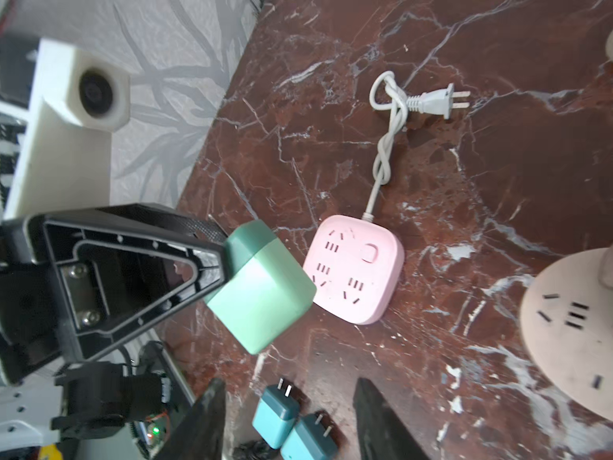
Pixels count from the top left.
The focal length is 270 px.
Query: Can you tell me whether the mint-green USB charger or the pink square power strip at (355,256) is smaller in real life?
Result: The mint-green USB charger
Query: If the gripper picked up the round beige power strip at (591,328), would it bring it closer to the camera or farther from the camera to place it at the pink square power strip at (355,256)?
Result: Farther
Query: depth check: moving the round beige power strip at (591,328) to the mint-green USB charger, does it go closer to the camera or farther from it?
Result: Closer
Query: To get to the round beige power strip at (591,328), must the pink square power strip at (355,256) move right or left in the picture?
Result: Right
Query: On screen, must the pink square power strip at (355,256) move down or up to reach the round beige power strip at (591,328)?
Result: Down
